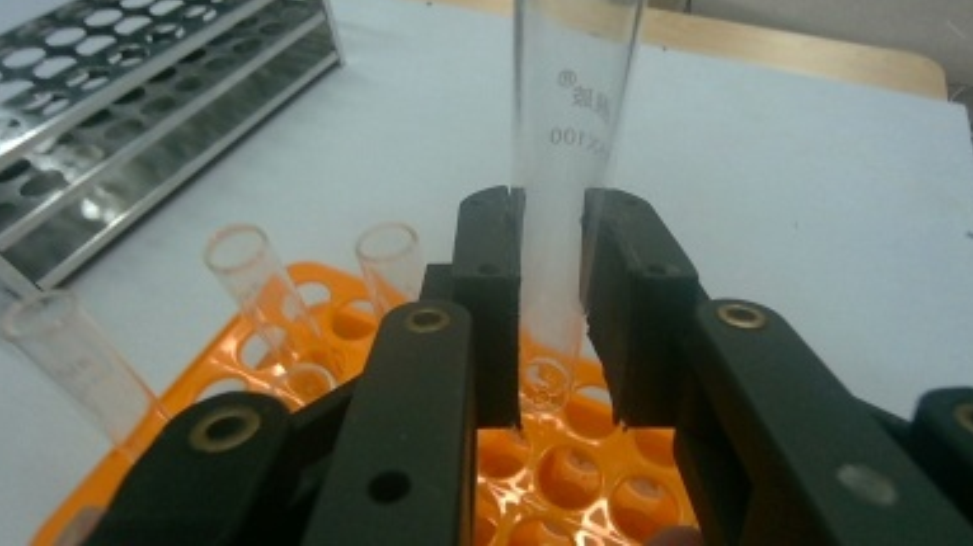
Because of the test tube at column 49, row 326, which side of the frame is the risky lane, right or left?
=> left
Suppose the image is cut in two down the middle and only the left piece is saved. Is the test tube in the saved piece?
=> yes
